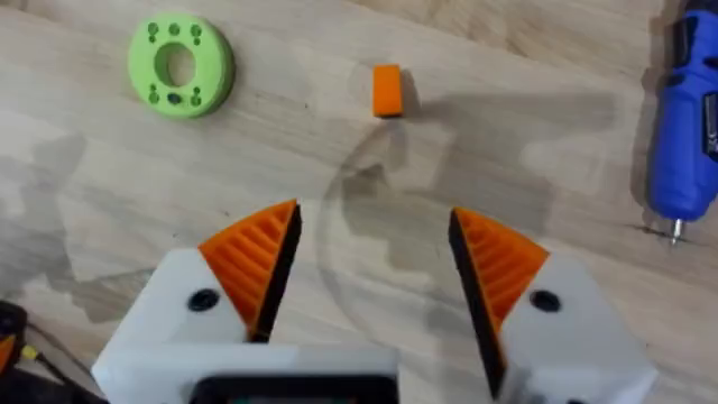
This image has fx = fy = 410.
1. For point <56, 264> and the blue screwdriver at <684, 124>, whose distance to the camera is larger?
Point <56, 264>
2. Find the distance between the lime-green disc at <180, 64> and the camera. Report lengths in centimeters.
About 36.8 centimeters
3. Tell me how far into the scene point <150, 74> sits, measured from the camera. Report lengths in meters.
About 0.354 meters
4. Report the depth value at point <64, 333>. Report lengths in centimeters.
About 42.8 centimeters
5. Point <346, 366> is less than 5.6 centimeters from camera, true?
No
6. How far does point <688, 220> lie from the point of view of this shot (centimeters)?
About 31.6 centimeters
